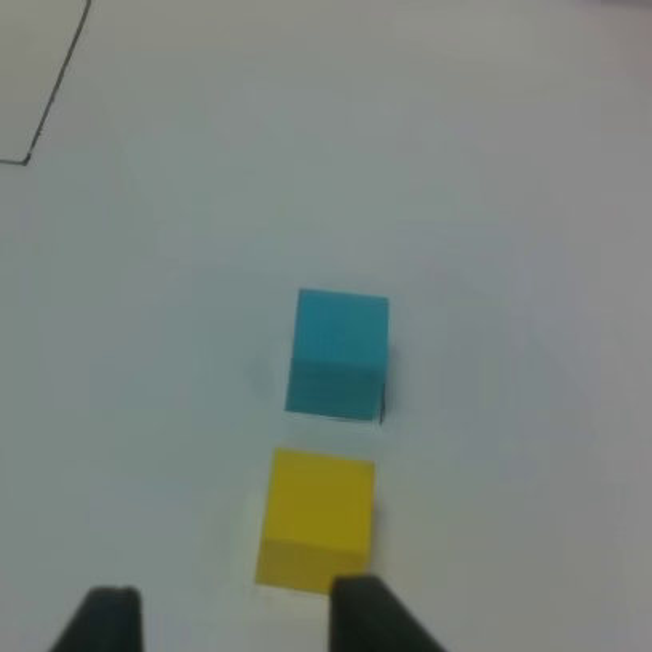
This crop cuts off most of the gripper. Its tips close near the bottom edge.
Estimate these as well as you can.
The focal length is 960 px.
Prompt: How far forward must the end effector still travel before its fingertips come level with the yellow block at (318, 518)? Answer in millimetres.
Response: Approximately 219 mm.

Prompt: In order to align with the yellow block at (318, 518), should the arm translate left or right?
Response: That's right.

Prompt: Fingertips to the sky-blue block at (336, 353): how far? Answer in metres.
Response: Close to 0.300 m.

